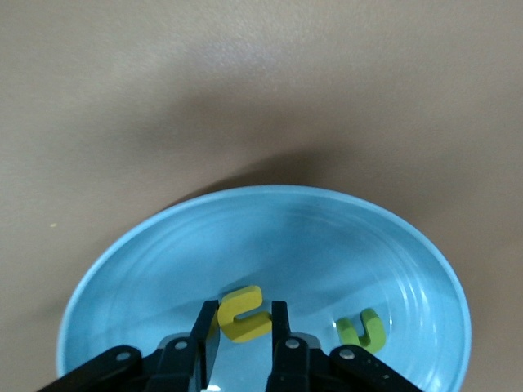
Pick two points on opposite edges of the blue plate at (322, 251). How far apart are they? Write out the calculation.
Physical size: about 16.3 cm
Edge pixels: (85, 276), (463, 293)
Size in pixels = sqrt((463 - 85)^2 + (293 - 276)^2) = 378 px
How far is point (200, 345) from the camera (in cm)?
12.3
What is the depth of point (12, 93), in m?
0.126
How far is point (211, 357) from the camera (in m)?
0.141
